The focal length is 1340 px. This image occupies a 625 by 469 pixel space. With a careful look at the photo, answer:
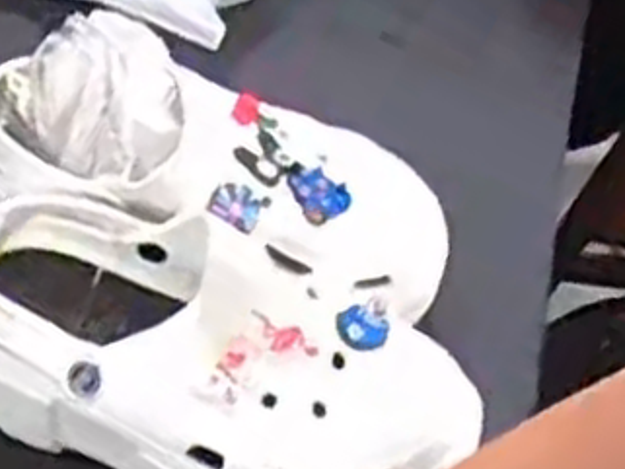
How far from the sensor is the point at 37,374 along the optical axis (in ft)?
1.993

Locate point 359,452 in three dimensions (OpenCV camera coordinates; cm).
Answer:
(2.0, 9.5, 60.4)

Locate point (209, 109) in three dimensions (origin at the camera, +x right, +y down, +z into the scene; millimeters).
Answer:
(-52, -63, 678)

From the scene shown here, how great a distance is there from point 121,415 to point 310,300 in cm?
10.0

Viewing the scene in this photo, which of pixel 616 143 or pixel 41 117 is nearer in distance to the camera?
pixel 41 117

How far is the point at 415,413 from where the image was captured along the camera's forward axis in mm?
615

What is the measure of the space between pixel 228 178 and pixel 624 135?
0.877 metres

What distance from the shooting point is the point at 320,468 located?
60.2cm

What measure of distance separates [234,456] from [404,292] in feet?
0.406

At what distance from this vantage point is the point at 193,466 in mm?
606

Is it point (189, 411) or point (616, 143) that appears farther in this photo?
point (616, 143)

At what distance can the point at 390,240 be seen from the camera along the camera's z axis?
67.1 cm

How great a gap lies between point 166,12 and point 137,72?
0.117 m

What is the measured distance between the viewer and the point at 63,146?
2.147 feet

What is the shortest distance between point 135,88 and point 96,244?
0.080 metres

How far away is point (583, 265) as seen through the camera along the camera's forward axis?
5.186 feet

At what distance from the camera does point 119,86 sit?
2.135 feet

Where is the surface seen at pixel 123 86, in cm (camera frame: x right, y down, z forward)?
(-9.3, -7.3, 65.2)

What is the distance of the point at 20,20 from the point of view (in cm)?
81.6

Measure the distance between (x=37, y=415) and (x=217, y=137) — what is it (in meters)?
0.162
